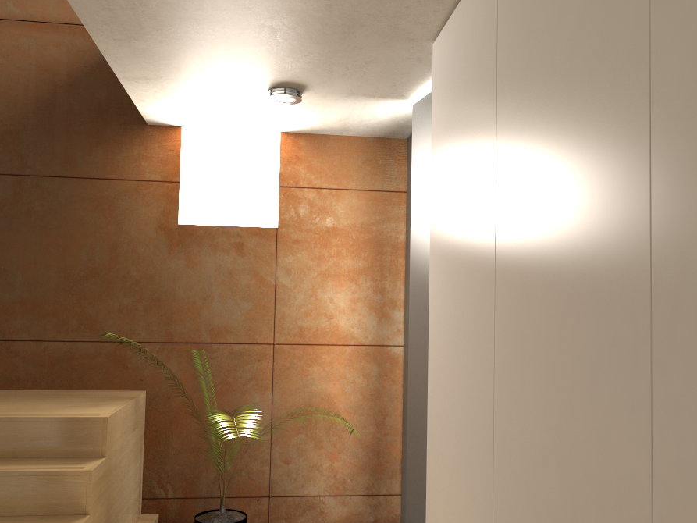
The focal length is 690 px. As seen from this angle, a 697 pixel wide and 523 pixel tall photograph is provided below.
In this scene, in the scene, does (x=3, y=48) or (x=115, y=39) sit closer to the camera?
(x=115, y=39)

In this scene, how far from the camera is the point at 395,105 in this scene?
3.71 meters

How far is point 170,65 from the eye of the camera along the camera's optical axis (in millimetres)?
3187

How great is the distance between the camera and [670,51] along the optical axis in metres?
1.12

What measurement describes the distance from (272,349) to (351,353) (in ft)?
1.61

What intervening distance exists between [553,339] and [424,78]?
2021mm

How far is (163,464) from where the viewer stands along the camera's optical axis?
13.5ft

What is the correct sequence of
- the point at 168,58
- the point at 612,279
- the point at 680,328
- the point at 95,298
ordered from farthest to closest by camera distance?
1. the point at 95,298
2. the point at 168,58
3. the point at 612,279
4. the point at 680,328

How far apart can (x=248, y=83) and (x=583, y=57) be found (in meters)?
2.25

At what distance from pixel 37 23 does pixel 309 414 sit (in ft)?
9.41

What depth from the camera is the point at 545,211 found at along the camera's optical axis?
63.1 inches

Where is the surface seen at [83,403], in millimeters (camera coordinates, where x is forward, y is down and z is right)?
(3533, 723, -1342)

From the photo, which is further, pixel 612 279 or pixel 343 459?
pixel 343 459

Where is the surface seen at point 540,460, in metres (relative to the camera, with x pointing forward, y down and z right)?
(1.58, 0.46, 0.44)

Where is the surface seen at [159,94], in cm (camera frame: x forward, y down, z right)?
(363, -87, -98)

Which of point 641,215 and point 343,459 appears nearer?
point 641,215

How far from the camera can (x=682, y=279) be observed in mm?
1061

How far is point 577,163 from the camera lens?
1439 mm

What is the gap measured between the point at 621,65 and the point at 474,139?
3.03 feet

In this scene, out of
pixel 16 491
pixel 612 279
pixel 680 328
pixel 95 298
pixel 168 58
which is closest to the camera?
pixel 680 328

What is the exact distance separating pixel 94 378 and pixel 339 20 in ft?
8.59

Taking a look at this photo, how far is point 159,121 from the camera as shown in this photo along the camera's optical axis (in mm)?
4150

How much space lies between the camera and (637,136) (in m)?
1.21
